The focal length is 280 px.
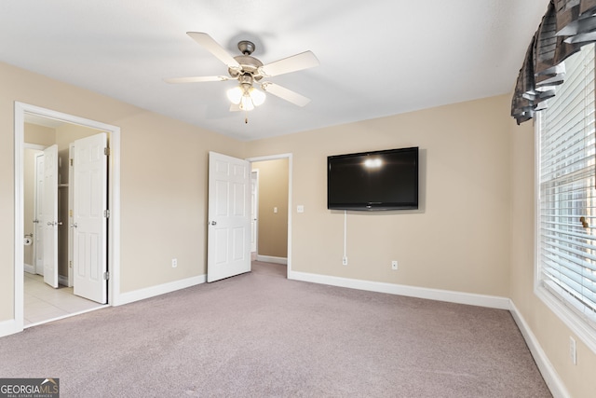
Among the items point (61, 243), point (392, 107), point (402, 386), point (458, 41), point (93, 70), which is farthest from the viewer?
point (61, 243)

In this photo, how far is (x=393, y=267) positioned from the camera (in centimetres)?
374

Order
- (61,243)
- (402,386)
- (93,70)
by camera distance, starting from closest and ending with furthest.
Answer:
(402,386) < (93,70) < (61,243)

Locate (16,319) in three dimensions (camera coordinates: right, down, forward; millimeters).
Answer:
(-2501, 1067, 2504)

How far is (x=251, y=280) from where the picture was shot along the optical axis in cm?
447

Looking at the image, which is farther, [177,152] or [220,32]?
[177,152]

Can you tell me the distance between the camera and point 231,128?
14.4 feet

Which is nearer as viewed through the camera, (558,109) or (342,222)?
(558,109)

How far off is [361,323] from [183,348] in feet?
5.31

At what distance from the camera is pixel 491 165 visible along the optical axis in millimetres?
3213

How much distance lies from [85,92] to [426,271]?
441 centimetres

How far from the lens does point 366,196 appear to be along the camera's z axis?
152 inches

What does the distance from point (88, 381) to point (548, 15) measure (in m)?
3.41

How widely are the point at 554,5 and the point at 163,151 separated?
391cm

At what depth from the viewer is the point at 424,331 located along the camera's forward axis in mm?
2590

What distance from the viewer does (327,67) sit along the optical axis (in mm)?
2541

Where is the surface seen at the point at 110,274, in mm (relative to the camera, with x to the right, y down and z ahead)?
(-2182, 877, 3279)

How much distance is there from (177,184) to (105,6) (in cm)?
245

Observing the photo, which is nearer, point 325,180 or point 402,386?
point 402,386

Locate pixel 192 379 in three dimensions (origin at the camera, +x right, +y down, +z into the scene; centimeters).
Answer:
(-69, 118, 185)

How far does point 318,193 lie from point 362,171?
80cm

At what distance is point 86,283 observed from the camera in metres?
3.49

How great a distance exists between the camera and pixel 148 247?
11.8 ft
